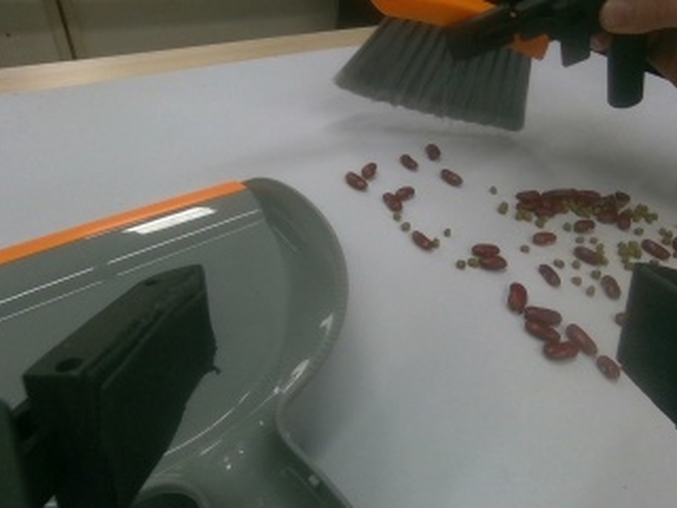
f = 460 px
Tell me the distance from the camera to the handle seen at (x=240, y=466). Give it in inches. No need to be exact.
6 inches.

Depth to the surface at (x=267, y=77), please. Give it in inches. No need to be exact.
15 inches.

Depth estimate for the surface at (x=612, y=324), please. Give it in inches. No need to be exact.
8 inches.

